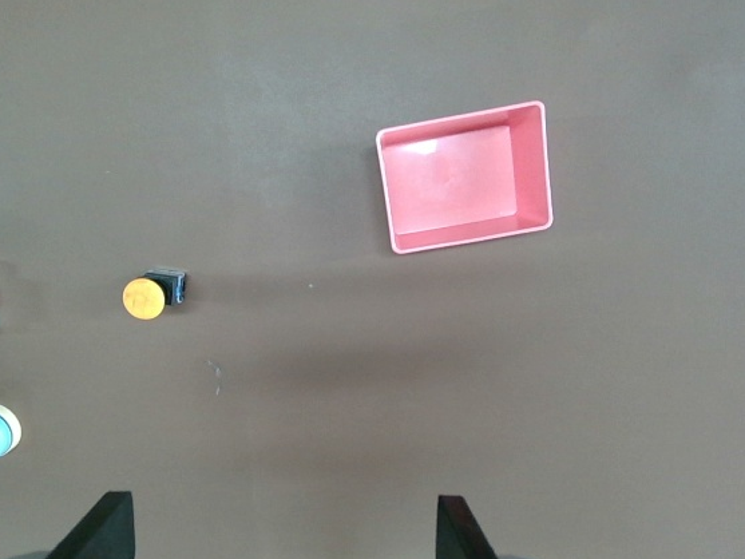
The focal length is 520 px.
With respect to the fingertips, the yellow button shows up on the left side of the frame.
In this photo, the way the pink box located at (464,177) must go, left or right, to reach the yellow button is left.
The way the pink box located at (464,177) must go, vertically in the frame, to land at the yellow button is down.
